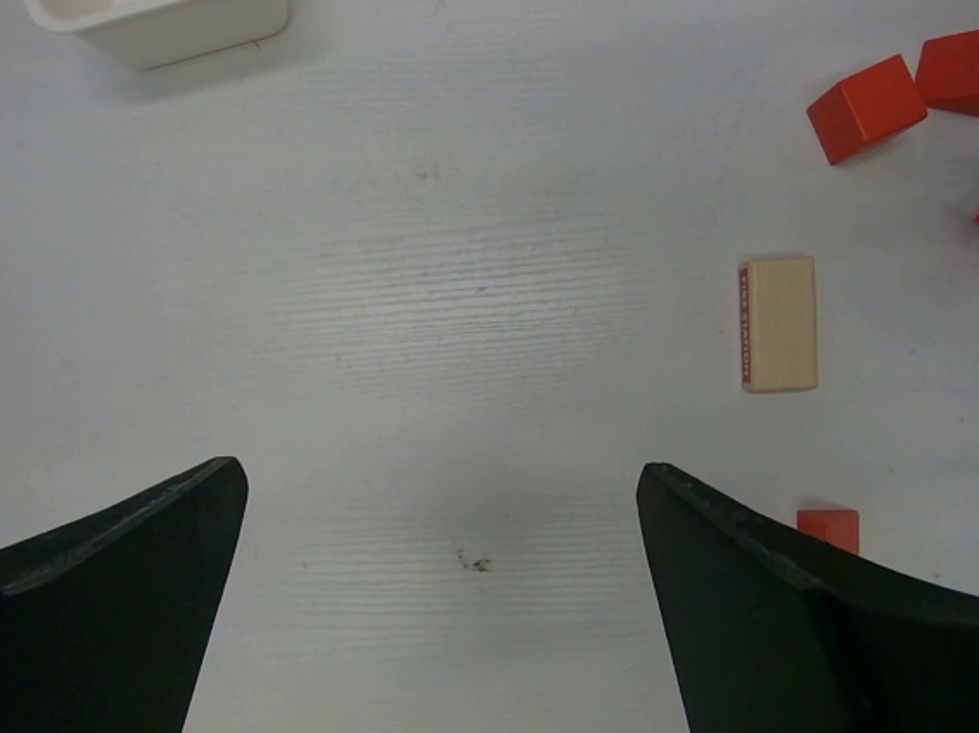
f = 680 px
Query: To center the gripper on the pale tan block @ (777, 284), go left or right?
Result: Right
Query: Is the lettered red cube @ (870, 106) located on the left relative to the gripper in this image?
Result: No
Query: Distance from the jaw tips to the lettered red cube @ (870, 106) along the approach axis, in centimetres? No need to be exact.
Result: 19 centimetres
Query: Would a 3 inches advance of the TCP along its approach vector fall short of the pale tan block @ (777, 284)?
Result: Yes
